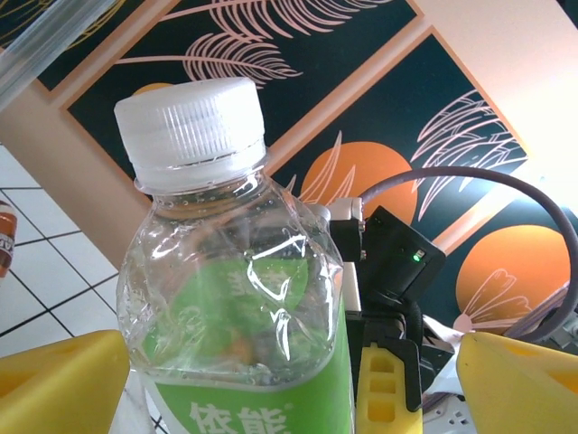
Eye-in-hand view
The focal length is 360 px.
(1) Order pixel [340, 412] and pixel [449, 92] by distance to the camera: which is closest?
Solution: pixel [340, 412]
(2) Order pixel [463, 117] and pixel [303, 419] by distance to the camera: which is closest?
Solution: pixel [303, 419]
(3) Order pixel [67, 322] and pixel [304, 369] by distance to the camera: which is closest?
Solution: pixel [304, 369]
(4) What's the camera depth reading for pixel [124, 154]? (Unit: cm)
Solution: 67.9cm
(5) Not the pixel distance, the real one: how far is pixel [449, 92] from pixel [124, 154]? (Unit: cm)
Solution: 62.8cm
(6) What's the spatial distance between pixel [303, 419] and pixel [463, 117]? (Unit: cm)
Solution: 71.7cm
